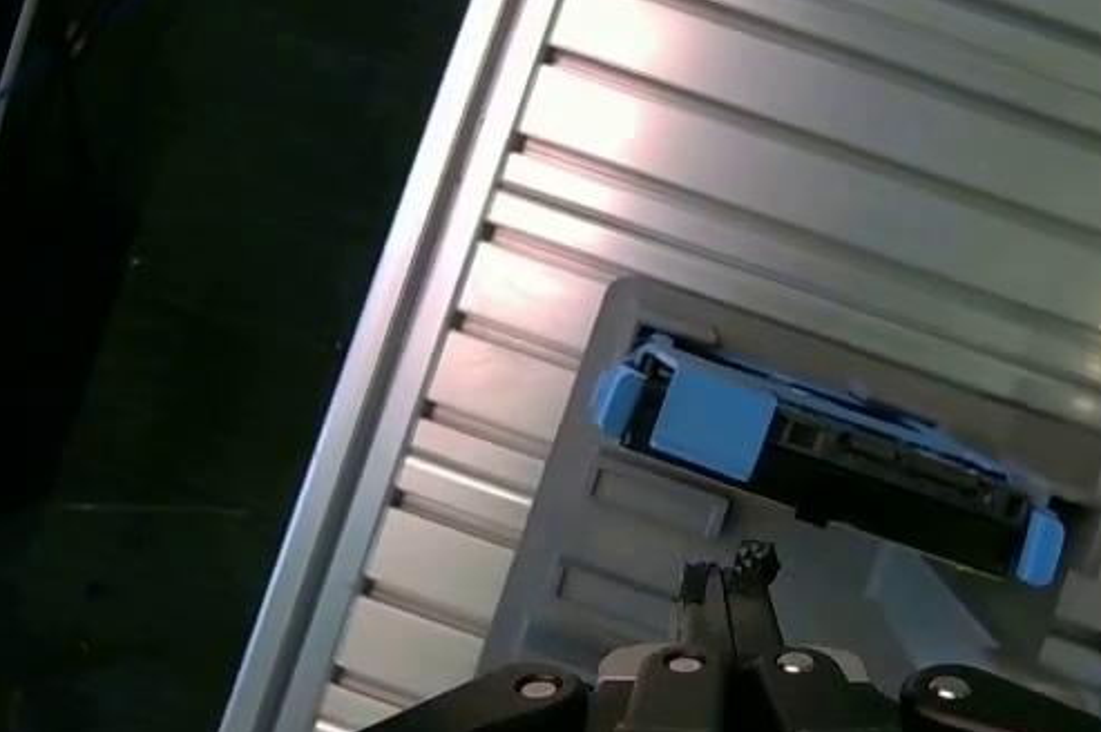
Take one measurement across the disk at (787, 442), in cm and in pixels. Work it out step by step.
Real size ≈ 11.4 cm
Edges: (597, 385), (1063, 525)
Size in pixels = sqrt((1063 - 597)^2 + (525 - 385)^2) = 487 px
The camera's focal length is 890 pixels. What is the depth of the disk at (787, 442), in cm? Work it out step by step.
Depth = focal length * real size / size in pixels = 890 * 11.4 / 487 = 20.8 cm
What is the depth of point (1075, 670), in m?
0.366
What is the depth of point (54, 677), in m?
1.171
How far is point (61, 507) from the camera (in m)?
1.174
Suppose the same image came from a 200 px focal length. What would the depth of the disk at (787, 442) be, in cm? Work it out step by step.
Depth = focal length * real size / size in pixels = 200 * 11.4 / 487 = 4.7 cm
